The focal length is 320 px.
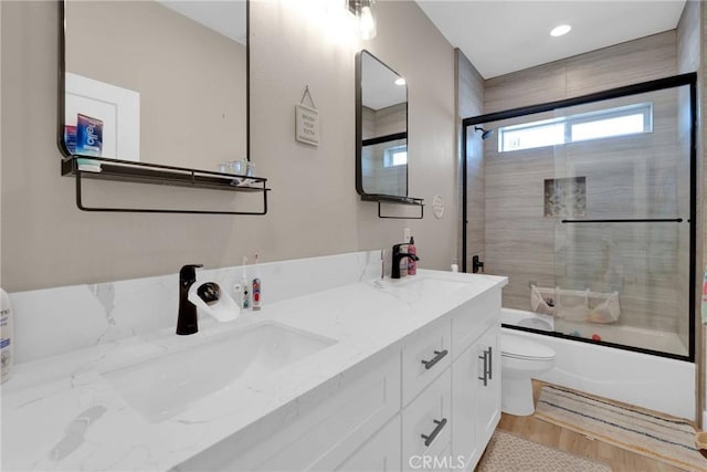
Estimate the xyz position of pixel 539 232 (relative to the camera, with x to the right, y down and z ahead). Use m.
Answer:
(1.71, -0.03, 2.95)

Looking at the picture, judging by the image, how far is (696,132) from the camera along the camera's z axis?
1.92 m

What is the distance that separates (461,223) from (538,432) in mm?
1529

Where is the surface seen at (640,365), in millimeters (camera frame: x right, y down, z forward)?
(1811, 817, 2025)

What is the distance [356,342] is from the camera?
764mm

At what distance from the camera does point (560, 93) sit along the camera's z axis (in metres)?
2.81

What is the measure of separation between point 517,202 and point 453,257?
101cm

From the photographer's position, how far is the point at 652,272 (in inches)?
92.3

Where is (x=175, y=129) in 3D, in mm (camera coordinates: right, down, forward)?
(-498, -296, 896)

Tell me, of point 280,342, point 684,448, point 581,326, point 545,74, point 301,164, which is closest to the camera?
point 280,342

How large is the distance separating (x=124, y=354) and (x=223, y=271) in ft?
1.14

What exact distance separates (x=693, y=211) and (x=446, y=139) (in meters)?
1.56

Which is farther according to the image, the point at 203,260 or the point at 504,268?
the point at 504,268

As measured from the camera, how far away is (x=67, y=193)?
0.73m

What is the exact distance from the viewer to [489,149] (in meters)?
3.21

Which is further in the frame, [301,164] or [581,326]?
[581,326]

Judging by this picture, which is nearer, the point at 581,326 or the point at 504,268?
the point at 581,326

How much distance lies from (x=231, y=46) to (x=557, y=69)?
9.69ft

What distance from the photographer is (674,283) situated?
2250mm

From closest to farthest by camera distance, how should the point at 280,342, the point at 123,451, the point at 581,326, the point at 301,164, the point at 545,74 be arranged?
the point at 123,451 < the point at 280,342 < the point at 301,164 < the point at 581,326 < the point at 545,74

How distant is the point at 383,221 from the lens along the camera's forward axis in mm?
1801

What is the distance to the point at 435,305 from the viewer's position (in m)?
1.11

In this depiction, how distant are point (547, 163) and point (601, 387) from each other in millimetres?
1849
